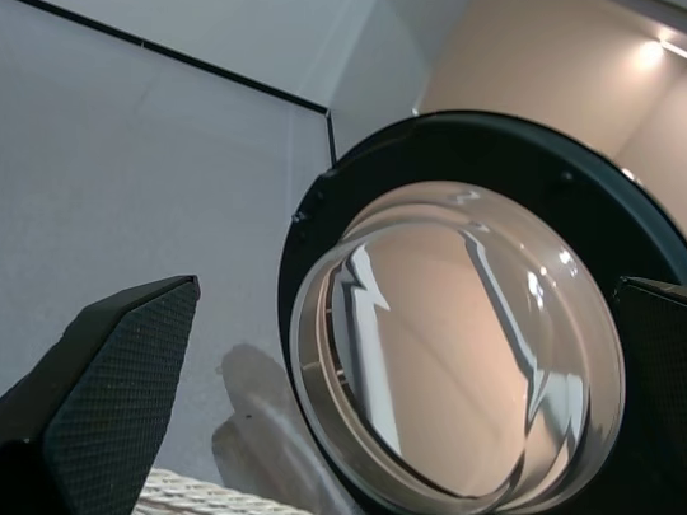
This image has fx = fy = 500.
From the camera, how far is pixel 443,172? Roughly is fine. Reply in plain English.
Pixel 443,172 lies at roughly 38 centimeters from the camera.
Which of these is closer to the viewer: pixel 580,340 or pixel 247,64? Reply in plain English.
Of pixel 580,340 and pixel 247,64, the shallower in depth is pixel 580,340.
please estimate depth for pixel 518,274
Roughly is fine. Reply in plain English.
The camera is separated from pixel 518,274 by 34 centimeters.
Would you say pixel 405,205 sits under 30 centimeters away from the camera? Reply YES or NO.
NO
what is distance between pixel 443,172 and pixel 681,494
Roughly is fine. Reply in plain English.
The 3D distance between pixel 443,172 and pixel 681,494 comes to 26 centimeters.
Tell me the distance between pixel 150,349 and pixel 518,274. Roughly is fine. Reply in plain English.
A string stretched from pixel 150,349 to pixel 518,274 would measure 29 centimeters.
